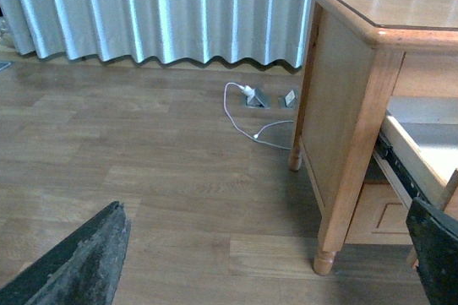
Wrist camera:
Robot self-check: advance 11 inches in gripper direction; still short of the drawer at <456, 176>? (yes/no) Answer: no
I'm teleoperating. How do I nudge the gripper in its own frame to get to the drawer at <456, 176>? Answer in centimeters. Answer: 21.0 centimeters to the right, 11.6 centimeters down and 18.8 centimeters forward
